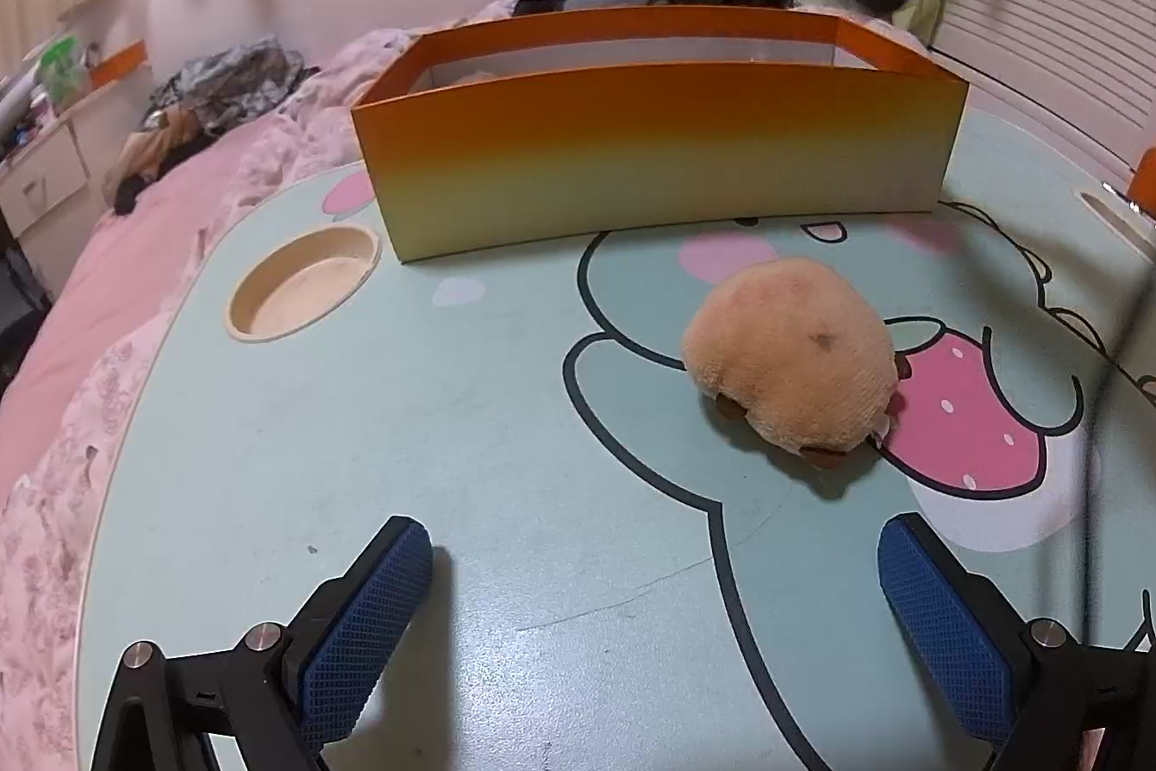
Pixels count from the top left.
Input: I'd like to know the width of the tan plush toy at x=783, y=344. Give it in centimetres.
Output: About 5.3cm.
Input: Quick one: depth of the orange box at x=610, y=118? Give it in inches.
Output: About 6.7in.
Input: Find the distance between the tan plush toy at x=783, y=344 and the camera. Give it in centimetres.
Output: About 12.0cm.
